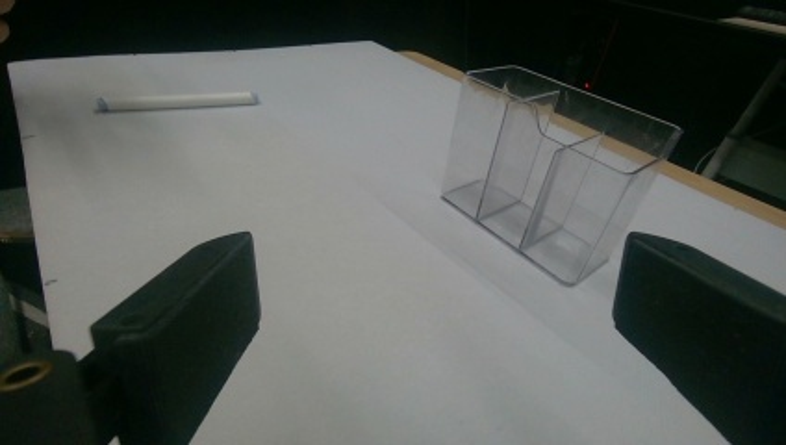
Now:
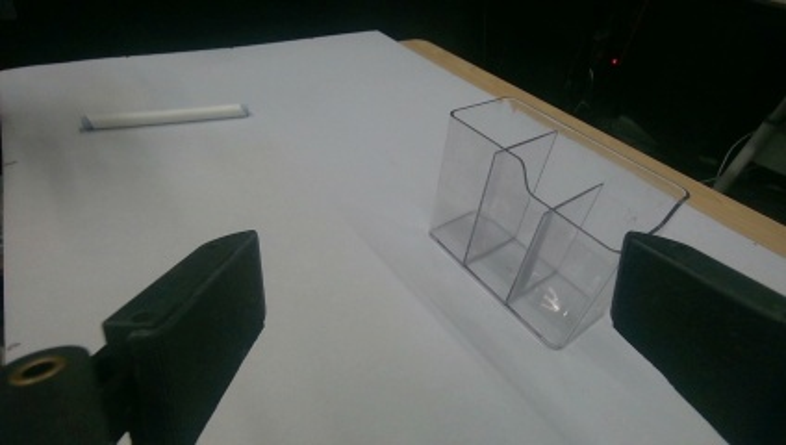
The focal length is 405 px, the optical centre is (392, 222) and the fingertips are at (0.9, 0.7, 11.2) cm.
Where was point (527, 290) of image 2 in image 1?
[538, 239]
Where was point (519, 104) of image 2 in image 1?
[525, 70]
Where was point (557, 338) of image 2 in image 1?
[569, 276]
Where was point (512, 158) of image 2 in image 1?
[524, 105]
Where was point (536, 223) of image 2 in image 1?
[548, 164]
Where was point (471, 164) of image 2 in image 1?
[484, 118]
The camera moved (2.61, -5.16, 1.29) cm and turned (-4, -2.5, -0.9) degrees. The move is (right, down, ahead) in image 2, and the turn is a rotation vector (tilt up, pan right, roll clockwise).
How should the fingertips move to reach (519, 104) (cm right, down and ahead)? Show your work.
Same point in image 1: (525, 70)
Lens distortion: small
Corrected for the turn = (525, 70) rotated by (4, 2.5, 0.9) degrees = (552, 36)
Shift in y = 36 - 104 = -68 px
Pixels from centre = 36 - 222 = -186 px
Depth = (focal length * move down - pixels from centre * move ahead) / shift = (405 * (-5.16) - (-186) * 1.29) / (-68) = (-2089.8 - (-239.94)) / (-68) = -1849.86 / (-68) = 27.2 cm
Right of the camera = (x - centre x) * depth / focal length = (519 - 392) * 27.2 / 405 = 8.5 cm
Down from the camera = (y - centre y) * depth / focal length = (104 - 222) * 27.2 / 405 = -7.9 cm
From the fingertips = (right, down, depth) - fingertips = (8.5, -7.9, 27.2) - (0.9, 0.7, 11.2) = (7.6, -8.6, 16.0) cm
If I closed now, would that point be between the fingertips? no
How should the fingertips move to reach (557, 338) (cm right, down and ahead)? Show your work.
Same point in image 1: (569, 276)
Lens distortion: small
Corrected for the turn = (569, 276) rotated by (4, 2.5, 0.9) degrees = (588, 251)
Shift in y = 251 - 338 = -87 px
Pixels from centre = 251 - 222 = 29 px
Depth = (focal length * move down - pixels from centre * move ahead) / shift = (405 * (-5.16) - 29 * 1.29) / (-87) = (-2089.8 - 37.41) / (-87) = -2127.21 / (-87) = 24.5 cm
Right of the camera = (x - centre x) * depth / focal length = (557 - 392) * 24.5 / 405 = 10.0 cm
Down from the camera = (y - centre y) * depth / focal length = (338 - 222) * 24.5 / 405 = 7.0 cm
From the fingertips = (right, down, depth) - fingertips = (10.0, 7.0, 24.5) - (0.9, 0.7, 11.2) = (9.1, 6.3, 13.3) cm
If I closed now, would that point be between the fingertips? no
